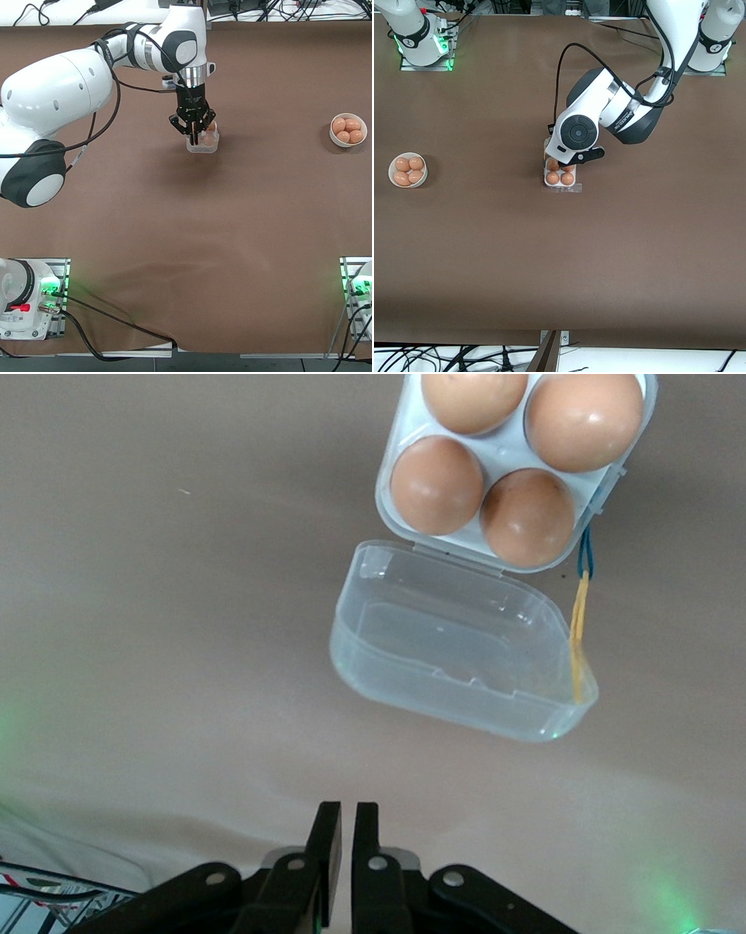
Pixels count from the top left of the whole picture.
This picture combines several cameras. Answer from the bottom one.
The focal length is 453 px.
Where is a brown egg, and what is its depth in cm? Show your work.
Pixel: (439, 485)
Edges: (403, 452), (470, 520)
Apparent span = √((470 - 403)² + (520 - 452)²) = 95 px
Real span ≈ 4.3 cm
Depth = focal length · real span / apparent span = 453 · 4.3 / 95 = 20.5 cm
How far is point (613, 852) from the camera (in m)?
0.452
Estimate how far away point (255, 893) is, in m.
0.111
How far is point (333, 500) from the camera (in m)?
0.258
